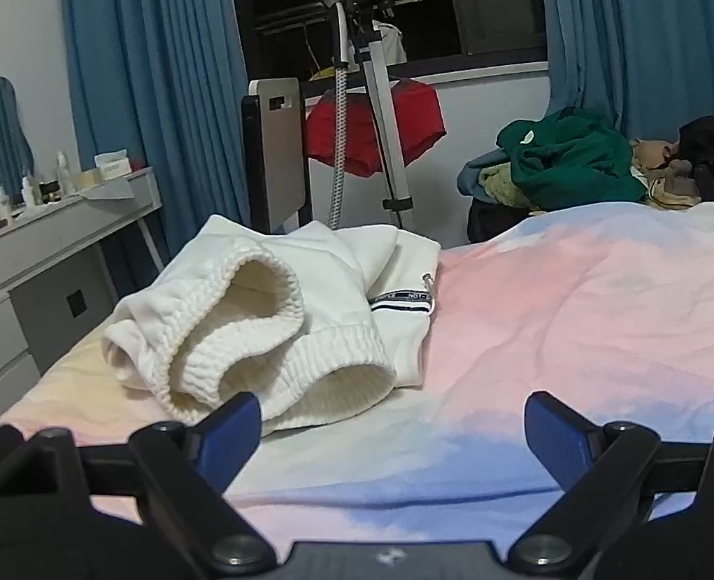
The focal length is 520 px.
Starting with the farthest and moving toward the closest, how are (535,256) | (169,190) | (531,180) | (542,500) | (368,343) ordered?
(169,190)
(531,180)
(535,256)
(368,343)
(542,500)

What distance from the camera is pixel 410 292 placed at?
513mm

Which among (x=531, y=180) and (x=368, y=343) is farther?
(x=531, y=180)

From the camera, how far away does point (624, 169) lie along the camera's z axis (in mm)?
1302

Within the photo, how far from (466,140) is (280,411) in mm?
1520

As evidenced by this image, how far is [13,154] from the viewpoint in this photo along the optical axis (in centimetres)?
157.4

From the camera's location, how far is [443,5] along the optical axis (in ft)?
5.332

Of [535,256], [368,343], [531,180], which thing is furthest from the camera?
[531,180]

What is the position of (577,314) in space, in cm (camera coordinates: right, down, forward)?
(20.5, 2.3, 45.4)

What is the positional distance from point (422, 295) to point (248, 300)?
0.177 metres

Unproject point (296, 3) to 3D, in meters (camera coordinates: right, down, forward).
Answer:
(-0.252, -1.107, 1.792)

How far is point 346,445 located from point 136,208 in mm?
1699

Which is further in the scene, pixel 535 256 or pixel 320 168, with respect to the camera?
pixel 320 168

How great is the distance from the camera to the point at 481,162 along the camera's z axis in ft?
5.108

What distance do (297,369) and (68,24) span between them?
214.5 cm

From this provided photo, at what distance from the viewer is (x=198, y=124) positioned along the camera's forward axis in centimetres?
175.3

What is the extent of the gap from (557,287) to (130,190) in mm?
1690

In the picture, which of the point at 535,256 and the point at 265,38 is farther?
the point at 265,38

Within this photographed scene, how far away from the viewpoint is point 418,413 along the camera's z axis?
1.259 feet

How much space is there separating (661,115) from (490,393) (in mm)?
1412

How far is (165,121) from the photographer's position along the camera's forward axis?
1776 millimetres

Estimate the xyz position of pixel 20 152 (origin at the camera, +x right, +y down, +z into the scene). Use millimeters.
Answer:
(-1275, -511, 1608)

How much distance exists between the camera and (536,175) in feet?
4.247
